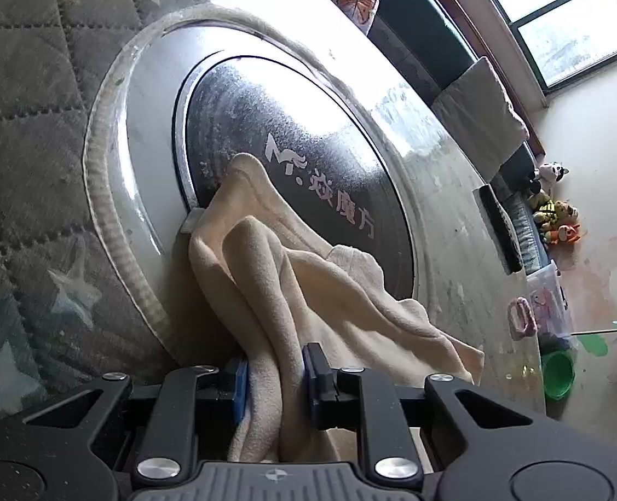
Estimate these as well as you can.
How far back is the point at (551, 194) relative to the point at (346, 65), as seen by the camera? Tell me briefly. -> 195.3 centimetres behind.
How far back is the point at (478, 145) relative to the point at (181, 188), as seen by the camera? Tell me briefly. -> 180.1 centimetres behind.
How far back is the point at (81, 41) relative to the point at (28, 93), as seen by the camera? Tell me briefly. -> 2.9 centimetres behind.
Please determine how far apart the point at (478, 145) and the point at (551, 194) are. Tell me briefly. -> Around 82.7 centimetres.
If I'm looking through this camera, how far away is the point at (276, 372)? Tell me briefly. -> Approximately 14.2 centimetres.
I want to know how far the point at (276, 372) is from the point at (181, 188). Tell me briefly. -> I get 10.1 centimetres.
